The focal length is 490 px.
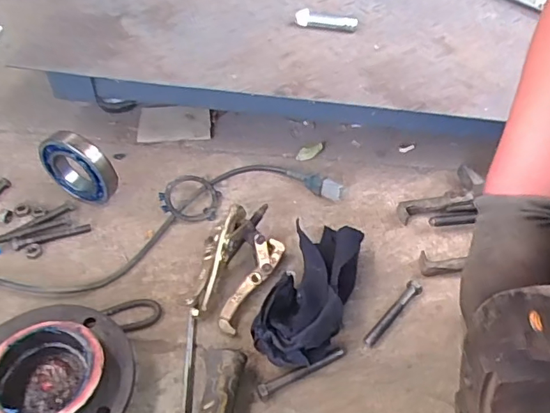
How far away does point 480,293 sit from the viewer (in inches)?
15.66

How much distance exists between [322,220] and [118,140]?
1.047 feet

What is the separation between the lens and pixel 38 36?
681 mm

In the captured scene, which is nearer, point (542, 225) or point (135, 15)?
point (542, 225)

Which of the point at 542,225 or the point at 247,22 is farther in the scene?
the point at 247,22

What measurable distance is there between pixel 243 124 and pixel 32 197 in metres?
0.305

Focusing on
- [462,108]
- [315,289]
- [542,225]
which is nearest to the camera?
[542,225]

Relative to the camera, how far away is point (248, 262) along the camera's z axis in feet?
1.904

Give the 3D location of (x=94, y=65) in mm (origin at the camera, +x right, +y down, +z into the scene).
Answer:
(-237, -185, 646)

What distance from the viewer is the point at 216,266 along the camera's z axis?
0.528 m

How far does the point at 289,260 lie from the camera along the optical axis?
23.00 inches

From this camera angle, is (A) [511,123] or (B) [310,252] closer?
(A) [511,123]

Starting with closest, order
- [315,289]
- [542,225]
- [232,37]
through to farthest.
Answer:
1. [542,225]
2. [315,289]
3. [232,37]

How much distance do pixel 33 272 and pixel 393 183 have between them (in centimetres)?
46.3

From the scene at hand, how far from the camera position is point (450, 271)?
1.882 ft

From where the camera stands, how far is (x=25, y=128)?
716mm

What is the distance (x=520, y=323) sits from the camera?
0.281 m

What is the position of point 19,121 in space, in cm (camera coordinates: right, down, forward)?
(-37.5, -12.4, 72.5)

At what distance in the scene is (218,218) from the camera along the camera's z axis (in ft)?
2.036

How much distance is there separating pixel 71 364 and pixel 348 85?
1.483 feet

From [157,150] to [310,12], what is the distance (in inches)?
11.85

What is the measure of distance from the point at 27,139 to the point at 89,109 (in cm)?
9.8

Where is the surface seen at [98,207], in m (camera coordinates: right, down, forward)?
(-0.223, 0.001, 0.623)
